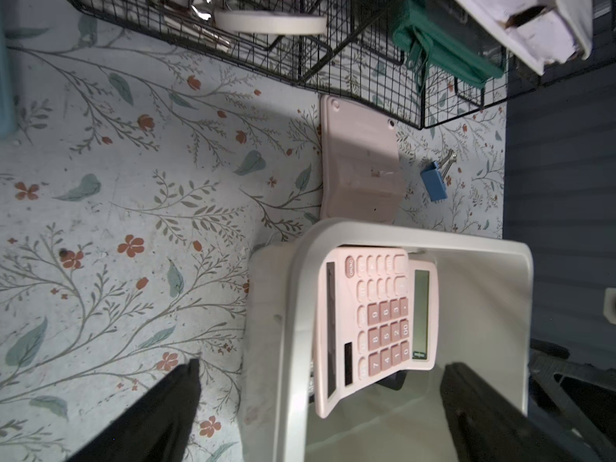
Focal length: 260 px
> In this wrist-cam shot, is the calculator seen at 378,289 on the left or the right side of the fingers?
right
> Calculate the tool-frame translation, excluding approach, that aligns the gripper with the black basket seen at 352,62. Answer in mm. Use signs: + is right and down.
(45, -114)
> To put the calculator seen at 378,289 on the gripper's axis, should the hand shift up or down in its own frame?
down
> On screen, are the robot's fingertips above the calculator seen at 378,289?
no
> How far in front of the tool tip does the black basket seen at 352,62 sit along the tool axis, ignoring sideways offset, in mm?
317
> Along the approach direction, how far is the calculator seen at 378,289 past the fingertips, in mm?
108
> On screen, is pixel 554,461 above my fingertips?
no
